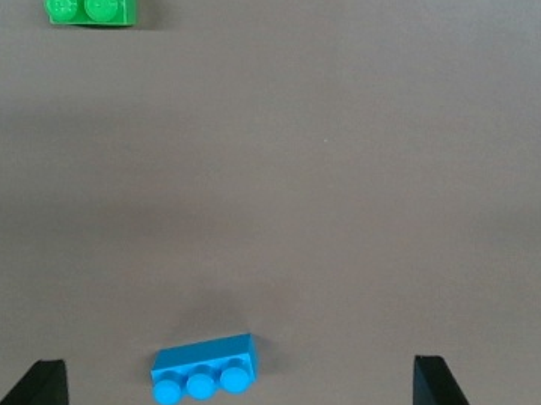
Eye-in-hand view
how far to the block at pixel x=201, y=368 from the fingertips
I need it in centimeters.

41.0 cm

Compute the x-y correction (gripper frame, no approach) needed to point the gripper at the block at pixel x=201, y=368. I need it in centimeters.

left: 6.4 cm, down: 17.6 cm

